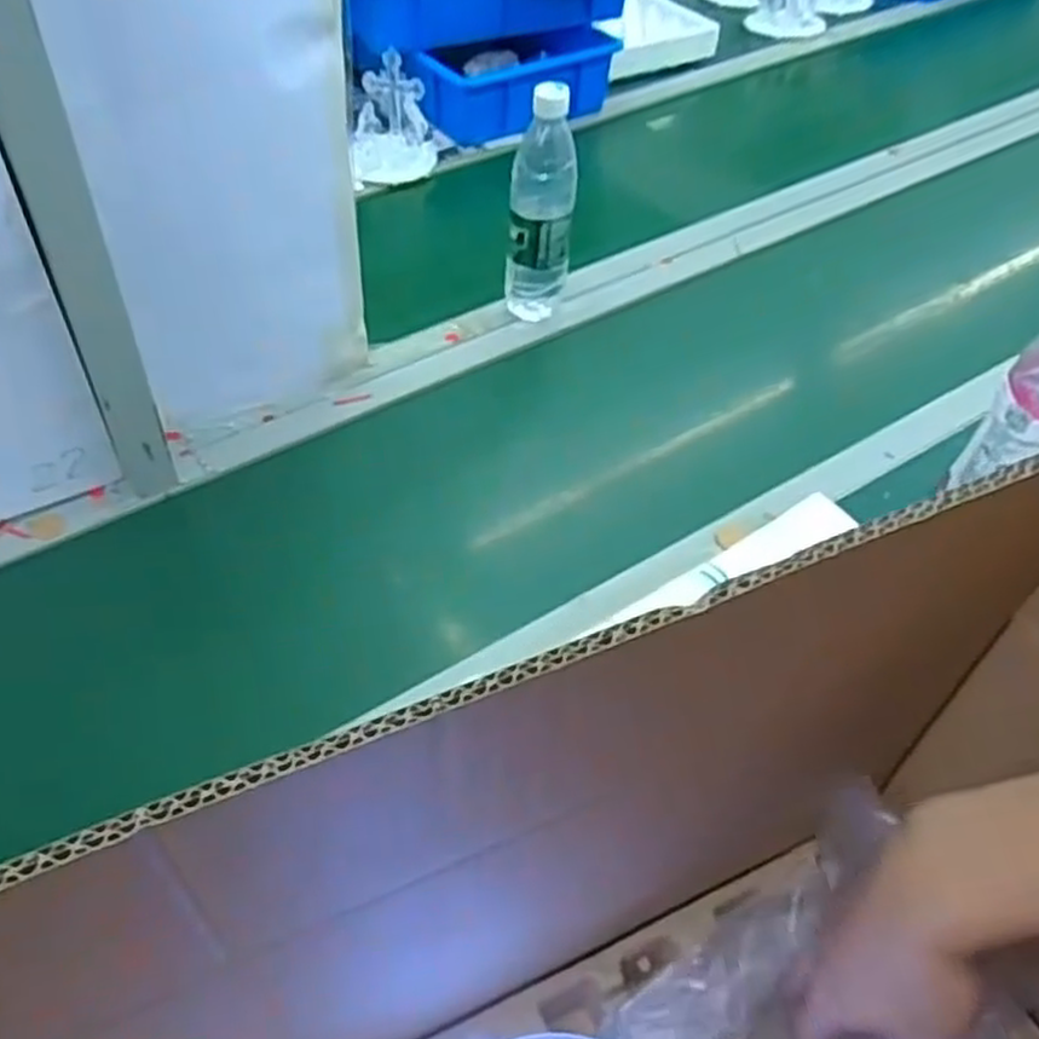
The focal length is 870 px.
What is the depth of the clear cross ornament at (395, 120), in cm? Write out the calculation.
Endpoints: (387, 50), (402, 185)
Actual size ≈ 18.0 cm
Apparent size = √((402 - 387)² + (185 - 50)²) = 136 px
Distance from the camera = focal length × actual size / apparent size = 870 × 18.0 / 136 = 115.1 cm
